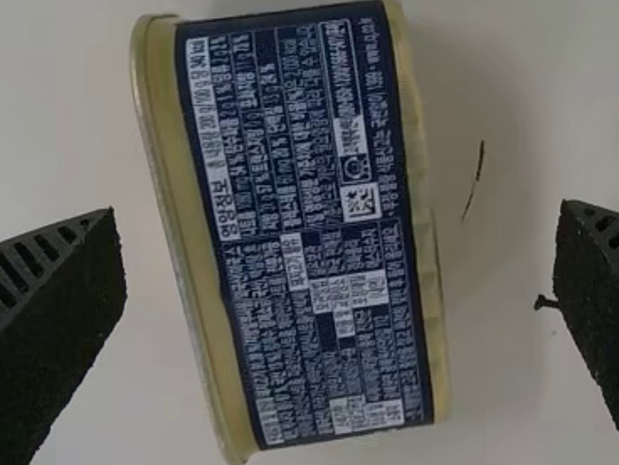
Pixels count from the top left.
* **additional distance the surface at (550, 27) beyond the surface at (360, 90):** 4.2cm
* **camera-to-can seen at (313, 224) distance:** 12.8cm
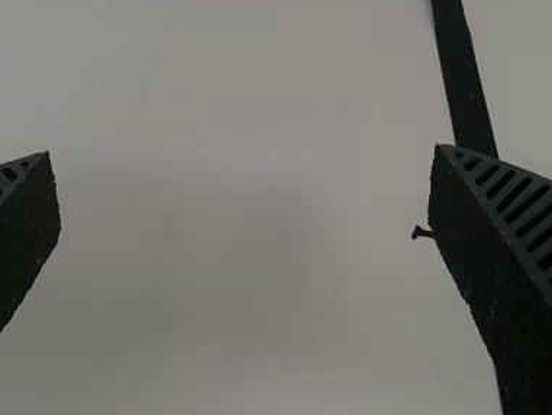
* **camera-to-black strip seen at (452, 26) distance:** 40.2cm
